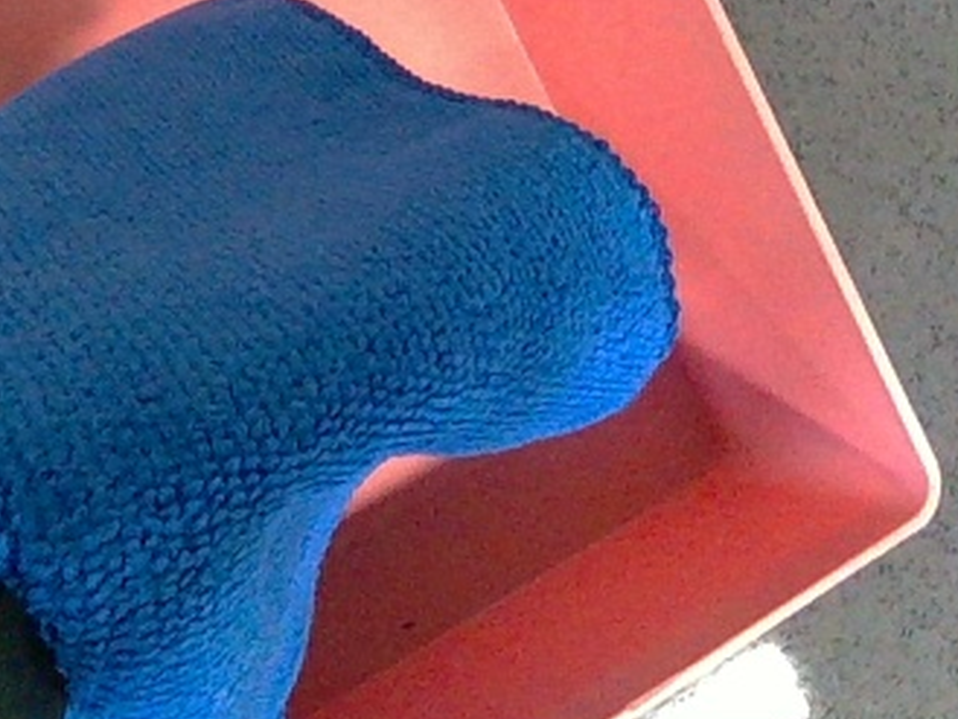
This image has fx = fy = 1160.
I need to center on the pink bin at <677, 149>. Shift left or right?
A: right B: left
A
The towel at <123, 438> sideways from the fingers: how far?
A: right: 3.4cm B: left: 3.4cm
B
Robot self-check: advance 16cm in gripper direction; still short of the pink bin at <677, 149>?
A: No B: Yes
B
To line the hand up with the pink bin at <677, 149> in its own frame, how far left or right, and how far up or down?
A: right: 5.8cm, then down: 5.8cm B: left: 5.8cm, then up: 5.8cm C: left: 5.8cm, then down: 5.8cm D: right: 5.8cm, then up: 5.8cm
A
